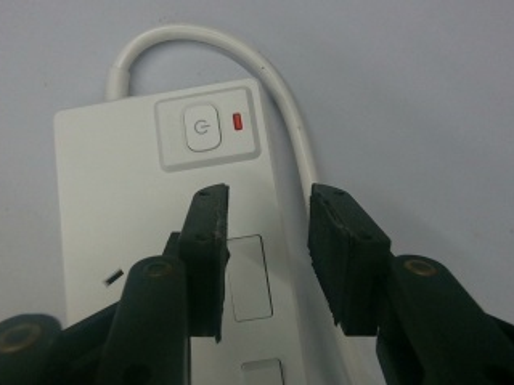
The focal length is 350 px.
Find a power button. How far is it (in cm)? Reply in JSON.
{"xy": [199, 116], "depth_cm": 13.2}
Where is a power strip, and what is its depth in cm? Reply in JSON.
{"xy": [148, 148], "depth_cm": 13.5}
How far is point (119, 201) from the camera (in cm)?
13.3
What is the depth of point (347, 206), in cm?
8.9
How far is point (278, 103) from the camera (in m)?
0.152
